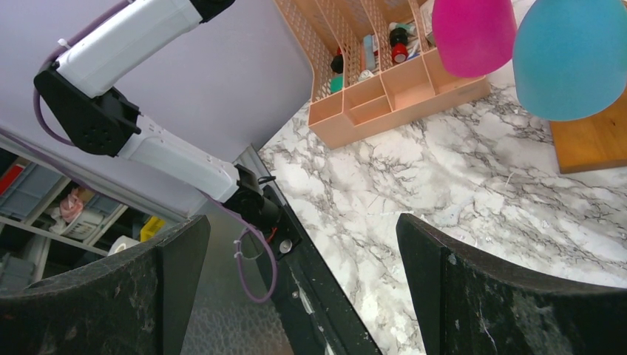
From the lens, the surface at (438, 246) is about 4 in away.
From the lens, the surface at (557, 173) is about 17 in away.
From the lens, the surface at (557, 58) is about 10 in away.
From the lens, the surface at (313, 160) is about 29 in away.
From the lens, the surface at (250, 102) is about 33 in away.
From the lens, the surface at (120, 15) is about 14 in away.
